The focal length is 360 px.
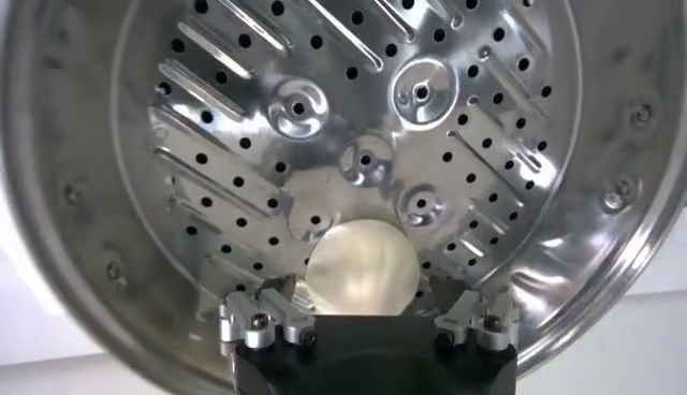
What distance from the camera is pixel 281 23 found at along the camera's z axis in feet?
0.595

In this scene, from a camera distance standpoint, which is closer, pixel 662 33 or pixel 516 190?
pixel 662 33

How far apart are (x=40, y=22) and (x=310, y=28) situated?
0.364 ft

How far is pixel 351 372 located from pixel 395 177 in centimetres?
12.9

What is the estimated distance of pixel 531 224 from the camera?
0.258 meters

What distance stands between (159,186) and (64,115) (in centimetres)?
7.0

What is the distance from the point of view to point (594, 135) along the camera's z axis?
21.8 cm

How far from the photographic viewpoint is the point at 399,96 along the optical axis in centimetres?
20.6

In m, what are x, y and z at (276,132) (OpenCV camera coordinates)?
(-0.041, -0.040, 0.206)

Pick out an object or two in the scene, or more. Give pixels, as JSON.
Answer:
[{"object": "baozi", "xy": [361, 268]}]

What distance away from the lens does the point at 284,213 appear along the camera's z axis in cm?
23.0

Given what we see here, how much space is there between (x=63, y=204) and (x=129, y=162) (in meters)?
0.050

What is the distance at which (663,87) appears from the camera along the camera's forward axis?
17.0 centimetres

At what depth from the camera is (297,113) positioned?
203mm

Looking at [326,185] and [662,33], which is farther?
[326,185]

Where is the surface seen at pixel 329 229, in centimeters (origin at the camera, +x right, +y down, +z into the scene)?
(-1.2, 1.8, 23.8)

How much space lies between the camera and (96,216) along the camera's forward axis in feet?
0.569

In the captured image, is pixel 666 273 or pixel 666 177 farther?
pixel 666 273
